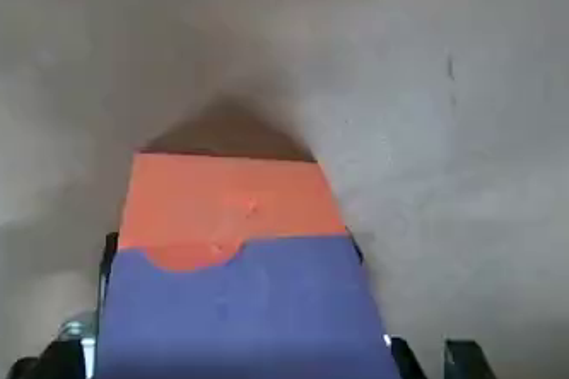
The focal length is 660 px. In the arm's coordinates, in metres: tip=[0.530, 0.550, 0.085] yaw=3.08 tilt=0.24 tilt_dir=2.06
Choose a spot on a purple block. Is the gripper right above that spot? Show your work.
Purple block: at (243, 349)
Where the gripper would land: (270, 350)
Error right in the image ≈ -0.006 m
Error up in the image ≈ 0.015 m
Image right, in the arm's axes = (cos(yaw), sin(yaw)) = (cos(3.08), sin(3.08)) = (-0.998, 0.062)
Image up, in the arm's axes = (-sin(yaw), cos(yaw)) = (-0.062, -0.998)
Move = error right × image right + error up × image up = -0.006 × (-0.998, 0.062) + 0.015 × (-0.062, -0.998) = (0.005, -0.015) m
Target = tip + move = (0.530, 0.550) + (0.005, -0.015) = (0.535, 0.535) m
Distance to move = √(0.005² + (-0.015)²) = 0.016 m
Lined up (within 0.02 m)? 0.016 < 0.02, so yes
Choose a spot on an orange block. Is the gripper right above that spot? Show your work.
Orange block: at (236, 204)
Where the gripper would land: (270, 350)
Error right in the image ≈ -0.006 m
Error up in the image ≈ 0.017 m
Image right, in the arm's axes = (cos(yaw), sin(yaw)) = (cos(3.08), sin(3.08)) = (-0.998, 0.062)
Image up, in the arm's axes = (-sin(yaw), cos(yaw)) = (-0.062, -0.998)
Move = error right × image right + error up × image up = -0.006 × (-0.998, 0.062) + 0.017 × (-0.062, -0.998) = (0.005, -0.017) m
Target = tip + move = (0.530, 0.550) + (0.005, -0.017) = (0.535, 0.533) m
Distance to move = √(0.005² + (-0.017)²) = 0.018 m
Lined up (within 0.02 m)? 0.018 < 0.02, so yes
